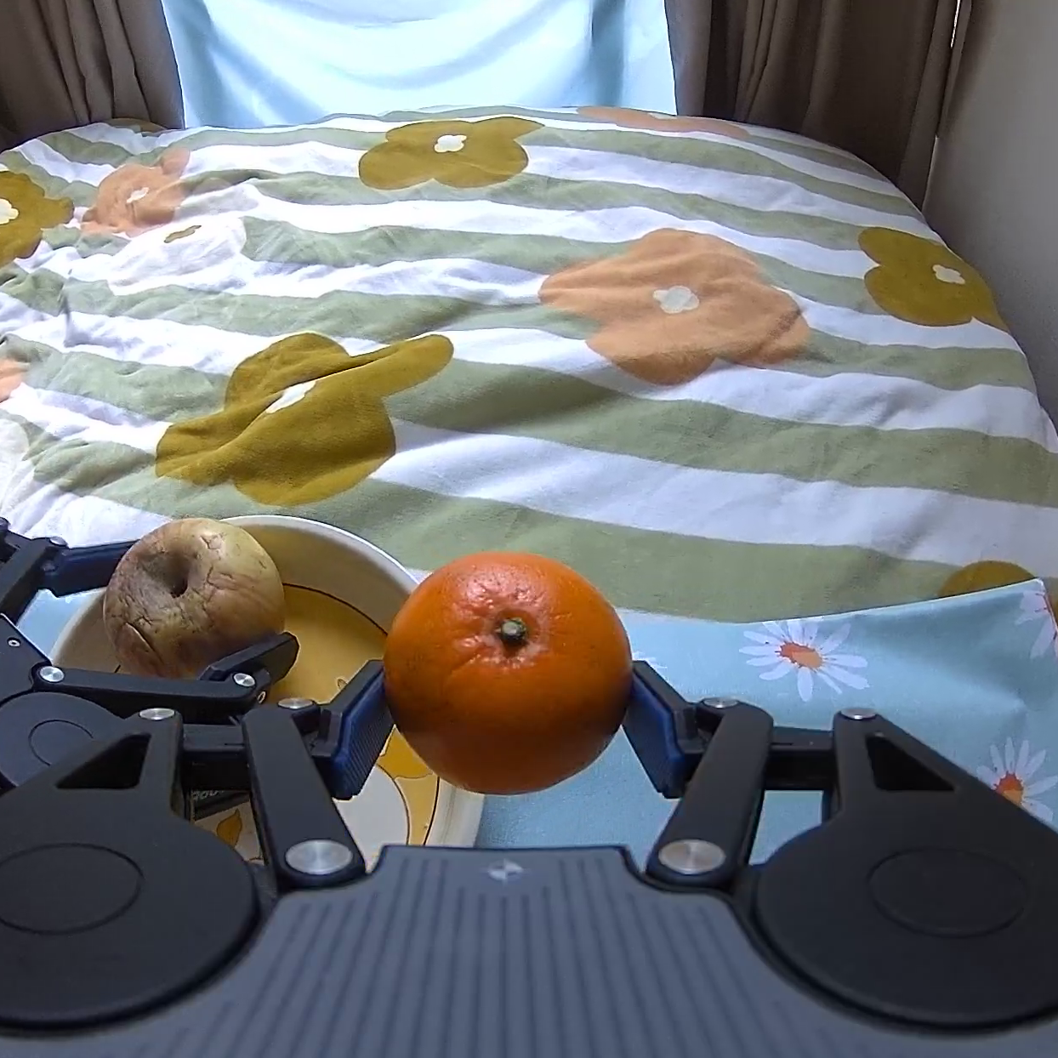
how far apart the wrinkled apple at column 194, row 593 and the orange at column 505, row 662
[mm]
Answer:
The distance is about 139 mm.
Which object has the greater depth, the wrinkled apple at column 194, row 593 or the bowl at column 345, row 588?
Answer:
the bowl
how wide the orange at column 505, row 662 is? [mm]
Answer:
Around 49 mm, I'd say.
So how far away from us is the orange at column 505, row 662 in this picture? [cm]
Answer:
That's 11.3 cm.
